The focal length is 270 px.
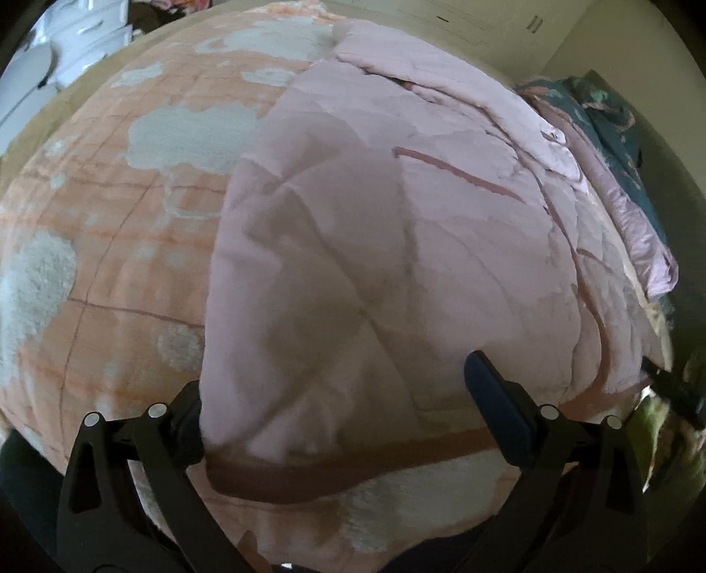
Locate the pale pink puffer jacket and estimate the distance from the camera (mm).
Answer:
(375, 247), 120 mm

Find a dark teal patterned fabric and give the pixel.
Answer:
(617, 128)

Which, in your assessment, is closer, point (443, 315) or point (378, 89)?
point (443, 315)

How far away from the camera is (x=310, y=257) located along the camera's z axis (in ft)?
0.33

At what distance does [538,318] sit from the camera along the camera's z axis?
0.14 metres

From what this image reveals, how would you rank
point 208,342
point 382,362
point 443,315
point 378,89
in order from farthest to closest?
1. point 378,89
2. point 443,315
3. point 382,362
4. point 208,342

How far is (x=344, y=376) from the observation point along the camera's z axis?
0.278ft

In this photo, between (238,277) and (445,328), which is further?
(445,328)

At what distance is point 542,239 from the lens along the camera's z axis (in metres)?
0.19

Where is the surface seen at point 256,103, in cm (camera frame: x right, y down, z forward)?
(-8.6, -15.7, 19.2)

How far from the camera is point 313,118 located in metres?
0.15

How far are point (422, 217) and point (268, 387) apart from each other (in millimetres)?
115

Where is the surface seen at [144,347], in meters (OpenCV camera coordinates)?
(-0.092, 0.029, 0.092)

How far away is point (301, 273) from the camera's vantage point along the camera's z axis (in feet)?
0.30

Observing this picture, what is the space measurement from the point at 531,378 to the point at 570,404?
0.06 meters

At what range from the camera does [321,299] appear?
3.70 inches

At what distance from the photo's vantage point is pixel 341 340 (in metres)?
0.09

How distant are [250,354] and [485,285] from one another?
0.392 ft

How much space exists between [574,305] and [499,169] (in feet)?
0.48
